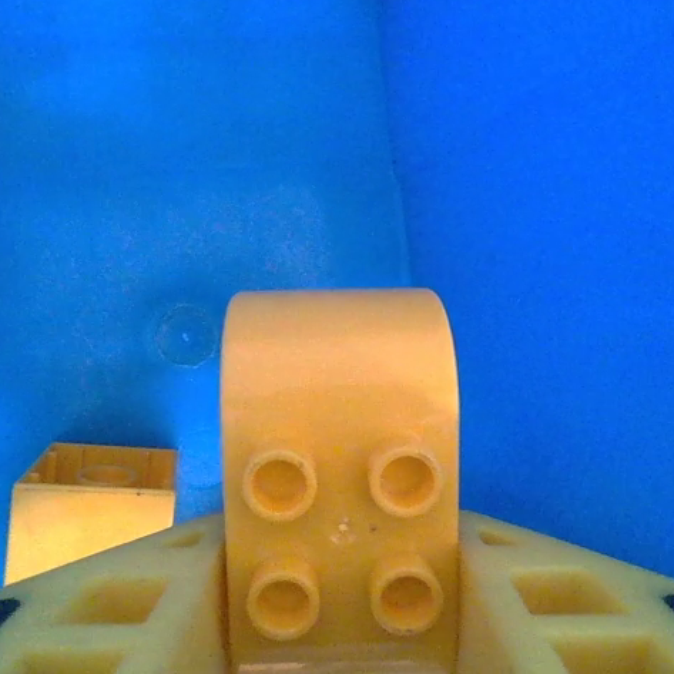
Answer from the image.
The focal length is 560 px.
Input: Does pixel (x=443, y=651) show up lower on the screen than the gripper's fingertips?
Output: yes
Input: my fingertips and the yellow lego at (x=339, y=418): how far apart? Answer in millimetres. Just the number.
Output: 31
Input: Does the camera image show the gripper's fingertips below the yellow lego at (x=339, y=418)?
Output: yes
